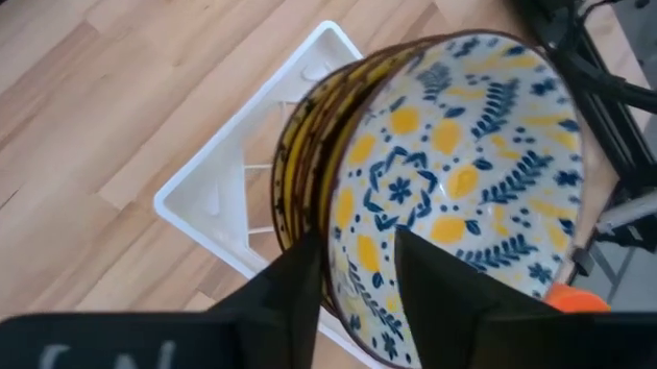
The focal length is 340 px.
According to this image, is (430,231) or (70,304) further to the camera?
(70,304)

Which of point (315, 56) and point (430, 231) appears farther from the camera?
point (315, 56)

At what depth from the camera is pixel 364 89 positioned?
10.3cm

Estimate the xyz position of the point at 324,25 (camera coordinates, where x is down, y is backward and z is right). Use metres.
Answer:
(-0.085, -0.181, -0.002)

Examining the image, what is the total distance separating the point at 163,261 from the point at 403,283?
263 mm

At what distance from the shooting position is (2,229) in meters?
0.248

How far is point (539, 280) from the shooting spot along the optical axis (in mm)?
141

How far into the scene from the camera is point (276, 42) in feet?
1.086

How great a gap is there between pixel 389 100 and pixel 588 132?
59.7cm

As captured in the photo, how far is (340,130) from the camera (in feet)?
0.332

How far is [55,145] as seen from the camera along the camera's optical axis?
10.06 inches

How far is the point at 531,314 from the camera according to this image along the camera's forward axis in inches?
2.24

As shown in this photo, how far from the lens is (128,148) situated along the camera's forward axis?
0.278 m

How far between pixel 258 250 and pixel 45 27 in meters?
0.243

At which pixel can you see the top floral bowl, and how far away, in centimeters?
(452, 186), 15.3 centimeters

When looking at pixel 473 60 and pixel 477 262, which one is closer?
pixel 473 60

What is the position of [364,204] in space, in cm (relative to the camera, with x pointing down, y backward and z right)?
(0.9, -14.1, 1.5)
